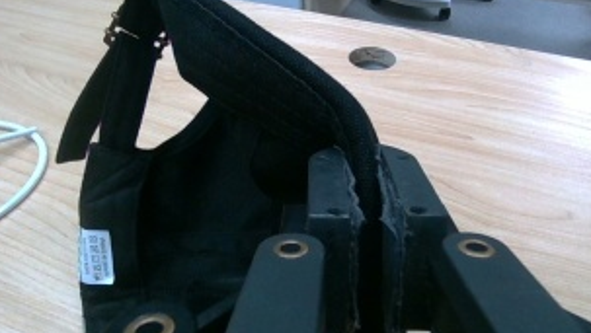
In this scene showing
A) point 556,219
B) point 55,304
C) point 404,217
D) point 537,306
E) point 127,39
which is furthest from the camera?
point 556,219

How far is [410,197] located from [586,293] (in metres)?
0.22

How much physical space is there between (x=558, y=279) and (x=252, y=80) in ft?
0.74

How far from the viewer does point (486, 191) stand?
0.29 meters

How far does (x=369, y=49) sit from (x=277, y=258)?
0.42 meters

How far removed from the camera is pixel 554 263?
249 mm

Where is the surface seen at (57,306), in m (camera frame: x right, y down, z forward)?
(-0.131, 0.077, 0.244)

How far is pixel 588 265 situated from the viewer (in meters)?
0.25

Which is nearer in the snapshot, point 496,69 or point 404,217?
point 404,217

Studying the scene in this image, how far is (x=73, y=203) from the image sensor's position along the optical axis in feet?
0.99

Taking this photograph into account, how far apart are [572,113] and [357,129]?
1.135 ft

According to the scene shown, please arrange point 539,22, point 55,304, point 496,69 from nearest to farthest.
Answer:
point 55,304 → point 496,69 → point 539,22

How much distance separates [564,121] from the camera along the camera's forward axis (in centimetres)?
35.0

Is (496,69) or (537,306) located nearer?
(537,306)

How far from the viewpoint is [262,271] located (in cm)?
6.6

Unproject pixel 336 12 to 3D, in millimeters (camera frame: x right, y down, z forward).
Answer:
(176, -659, 1785)

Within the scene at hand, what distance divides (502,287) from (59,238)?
286mm

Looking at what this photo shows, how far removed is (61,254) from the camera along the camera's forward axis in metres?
0.27

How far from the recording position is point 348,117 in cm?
10.3

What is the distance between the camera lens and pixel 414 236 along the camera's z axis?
7.6cm

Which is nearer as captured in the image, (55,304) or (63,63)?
(55,304)

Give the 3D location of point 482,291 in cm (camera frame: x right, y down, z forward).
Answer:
(2.6, 1.8, 5.8)

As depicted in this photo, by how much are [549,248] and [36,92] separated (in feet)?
1.46
